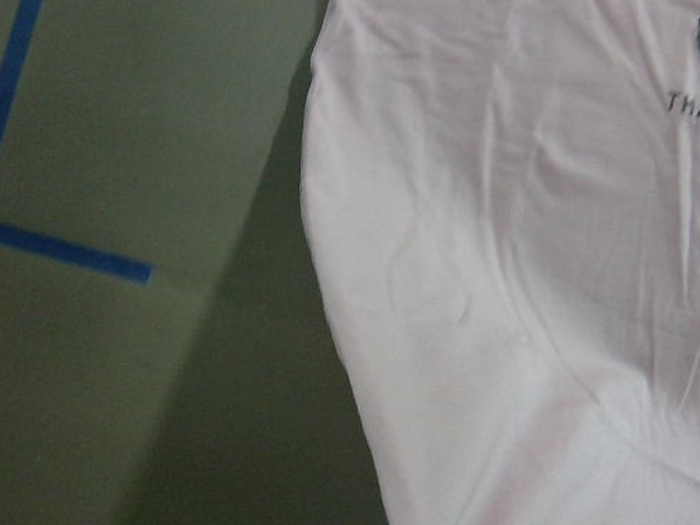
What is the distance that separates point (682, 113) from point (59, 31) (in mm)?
332

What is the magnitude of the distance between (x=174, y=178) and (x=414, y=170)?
4.90 inches

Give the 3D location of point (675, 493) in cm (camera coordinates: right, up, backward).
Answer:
(17.9, -12.7, -35.2)

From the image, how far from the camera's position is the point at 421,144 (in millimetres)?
350

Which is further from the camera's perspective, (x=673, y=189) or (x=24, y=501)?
(x=673, y=189)

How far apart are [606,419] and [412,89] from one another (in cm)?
20.4

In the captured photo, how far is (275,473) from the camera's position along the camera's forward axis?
344mm

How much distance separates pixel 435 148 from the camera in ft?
1.150

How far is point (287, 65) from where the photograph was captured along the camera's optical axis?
1.136 feet

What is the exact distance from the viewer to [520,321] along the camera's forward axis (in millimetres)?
344

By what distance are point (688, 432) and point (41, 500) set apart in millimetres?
348

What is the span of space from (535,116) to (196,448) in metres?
0.252

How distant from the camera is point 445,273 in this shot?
340 millimetres

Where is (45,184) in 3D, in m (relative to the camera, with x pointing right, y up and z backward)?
(-0.153, 0.039, -0.335)

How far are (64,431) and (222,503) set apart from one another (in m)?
0.088

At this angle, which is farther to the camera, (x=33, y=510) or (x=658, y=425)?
(x=658, y=425)

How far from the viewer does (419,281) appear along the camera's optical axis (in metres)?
0.335

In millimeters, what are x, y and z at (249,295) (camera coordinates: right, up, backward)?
(-53, -17, -344)

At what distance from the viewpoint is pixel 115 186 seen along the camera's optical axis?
1.110 ft

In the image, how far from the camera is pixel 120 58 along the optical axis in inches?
13.33
